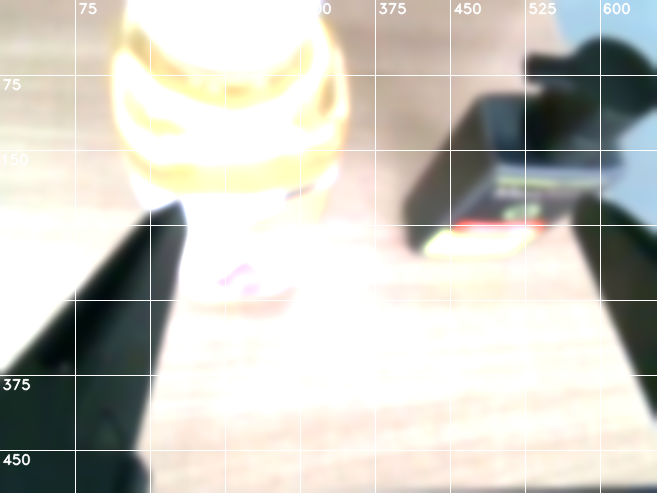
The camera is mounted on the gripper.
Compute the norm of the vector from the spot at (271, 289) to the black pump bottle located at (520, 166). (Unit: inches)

5.0

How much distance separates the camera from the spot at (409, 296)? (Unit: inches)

10.5

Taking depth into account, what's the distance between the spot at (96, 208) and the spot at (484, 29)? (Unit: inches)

11.0

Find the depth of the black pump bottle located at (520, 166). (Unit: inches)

7.1

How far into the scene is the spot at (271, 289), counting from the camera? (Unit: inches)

9.4

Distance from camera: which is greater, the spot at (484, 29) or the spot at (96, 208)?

spot at (484, 29)

